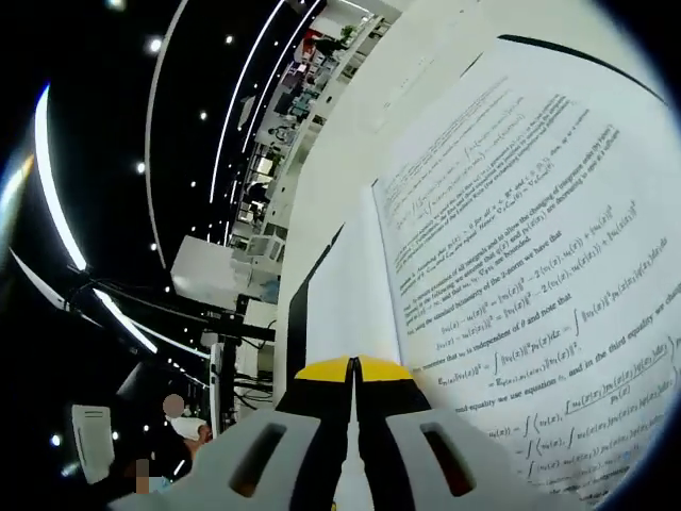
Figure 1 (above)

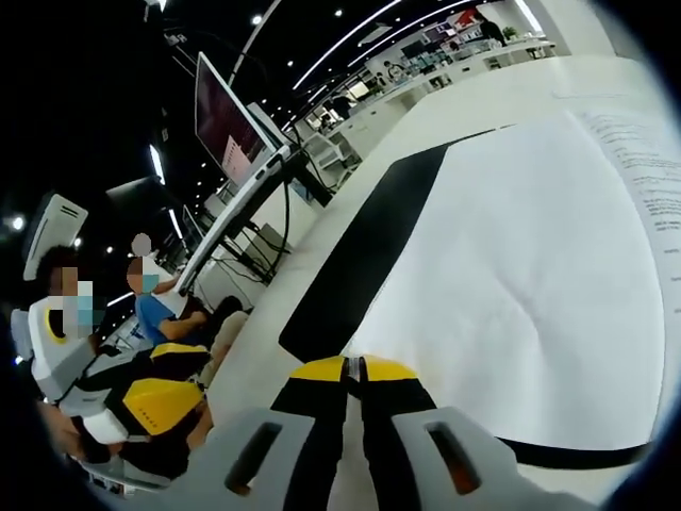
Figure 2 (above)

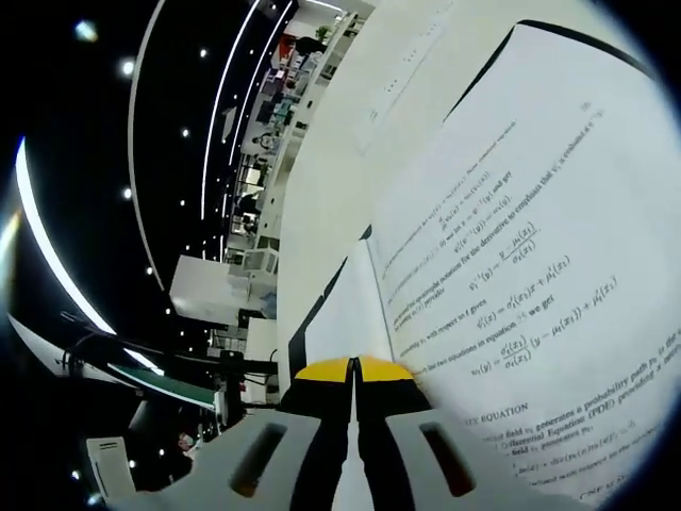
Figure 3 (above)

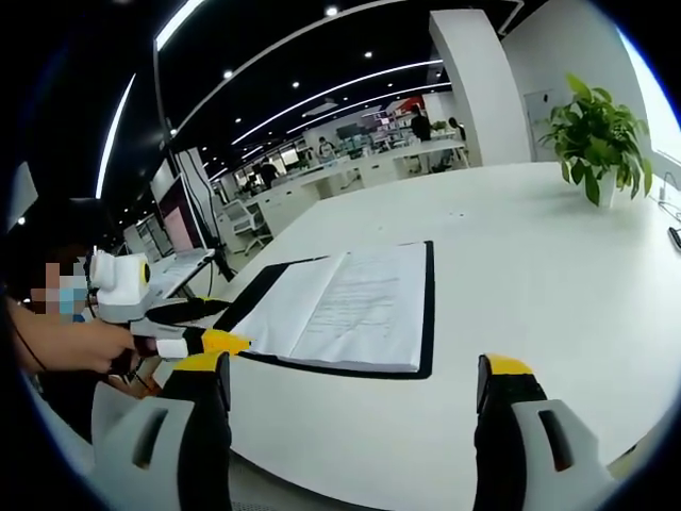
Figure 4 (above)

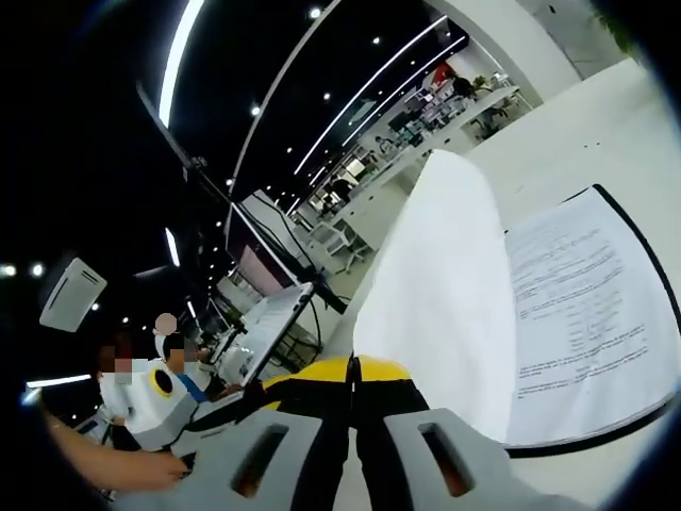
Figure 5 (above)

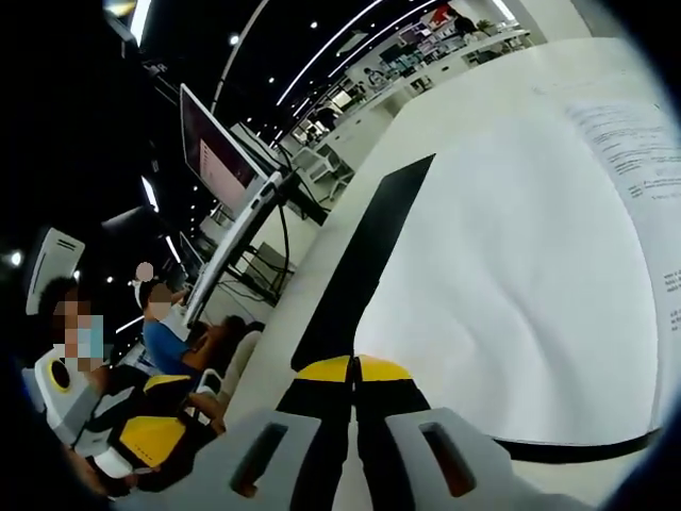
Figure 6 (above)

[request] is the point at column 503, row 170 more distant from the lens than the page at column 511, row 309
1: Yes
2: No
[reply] 1
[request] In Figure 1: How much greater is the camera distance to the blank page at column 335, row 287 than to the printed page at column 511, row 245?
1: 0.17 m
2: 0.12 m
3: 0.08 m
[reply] 1
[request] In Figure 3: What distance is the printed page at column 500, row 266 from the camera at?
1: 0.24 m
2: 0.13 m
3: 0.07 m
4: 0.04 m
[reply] 3
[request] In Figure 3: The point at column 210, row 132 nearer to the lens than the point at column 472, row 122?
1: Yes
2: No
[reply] 2
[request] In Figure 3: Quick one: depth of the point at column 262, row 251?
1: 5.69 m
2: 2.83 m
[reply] 2
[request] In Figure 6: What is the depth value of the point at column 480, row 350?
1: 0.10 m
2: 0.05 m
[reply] 1
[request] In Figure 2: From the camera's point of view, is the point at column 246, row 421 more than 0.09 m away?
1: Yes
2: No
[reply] 2
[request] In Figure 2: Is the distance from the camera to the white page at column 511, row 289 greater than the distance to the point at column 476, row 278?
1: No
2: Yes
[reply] 1
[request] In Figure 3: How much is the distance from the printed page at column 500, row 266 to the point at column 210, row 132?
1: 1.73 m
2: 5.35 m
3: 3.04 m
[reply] 2
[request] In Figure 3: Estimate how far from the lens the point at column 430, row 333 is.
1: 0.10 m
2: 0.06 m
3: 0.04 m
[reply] 1
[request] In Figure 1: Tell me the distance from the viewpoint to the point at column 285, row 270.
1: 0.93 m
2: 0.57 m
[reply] 2
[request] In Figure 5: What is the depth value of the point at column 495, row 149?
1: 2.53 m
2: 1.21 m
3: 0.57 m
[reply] 3
